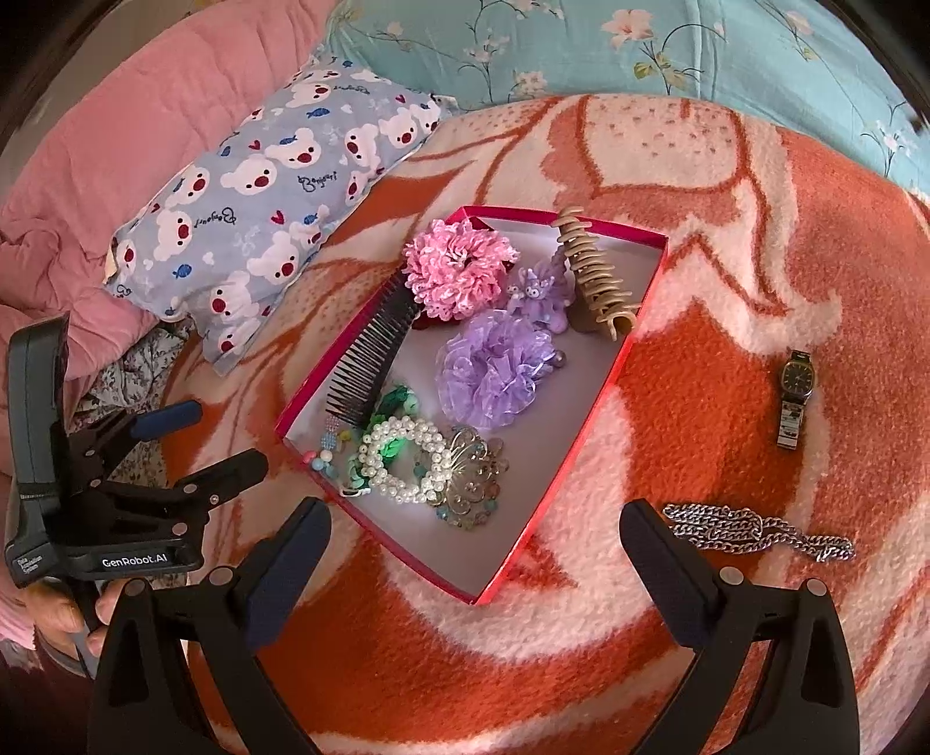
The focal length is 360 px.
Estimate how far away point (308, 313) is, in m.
0.375
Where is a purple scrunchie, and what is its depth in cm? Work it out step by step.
Location: (489, 368)
Endpoints: (456, 422), (523, 317)
Span in pixels = √((523 - 456)² + (422 - 317)²) = 125 px
Physical span ≈ 7.9 cm
Distance from the camera = focal length · physical span / span in pixels = 360 · 7.9 / 125 = 22.8 cm
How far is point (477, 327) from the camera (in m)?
0.228
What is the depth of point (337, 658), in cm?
17.0
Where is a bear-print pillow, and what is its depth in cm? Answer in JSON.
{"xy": [231, 232], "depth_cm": 33.2}
